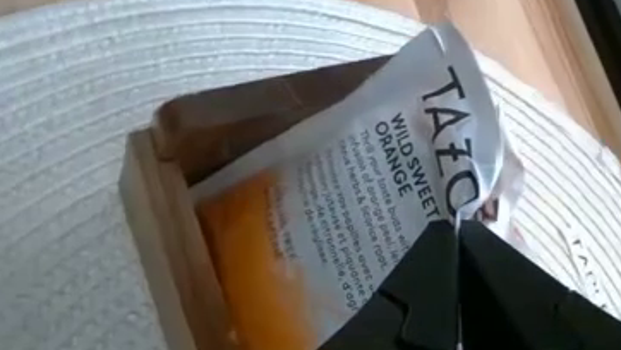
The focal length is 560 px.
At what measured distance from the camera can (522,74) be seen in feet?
0.753

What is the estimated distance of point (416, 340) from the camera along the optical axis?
62mm

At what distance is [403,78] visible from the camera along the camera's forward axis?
121mm

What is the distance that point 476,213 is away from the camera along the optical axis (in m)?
0.107

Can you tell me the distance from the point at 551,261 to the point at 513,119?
5.9 cm

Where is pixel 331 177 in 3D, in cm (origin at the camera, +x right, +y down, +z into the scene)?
(0.5, 0.0, 12.5)

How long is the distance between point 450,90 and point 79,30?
0.367ft

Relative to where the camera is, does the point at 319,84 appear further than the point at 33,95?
No

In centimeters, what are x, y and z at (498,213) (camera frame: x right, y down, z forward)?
(3.8, 0.8, 11.0)

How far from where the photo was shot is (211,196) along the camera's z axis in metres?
0.140

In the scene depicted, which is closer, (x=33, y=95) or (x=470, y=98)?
(x=470, y=98)

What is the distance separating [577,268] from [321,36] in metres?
0.136

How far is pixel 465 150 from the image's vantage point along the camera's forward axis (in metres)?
0.110

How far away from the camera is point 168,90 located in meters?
0.176

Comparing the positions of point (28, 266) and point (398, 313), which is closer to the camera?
point (398, 313)

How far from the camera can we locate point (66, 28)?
6.68 inches

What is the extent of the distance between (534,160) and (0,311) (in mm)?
182
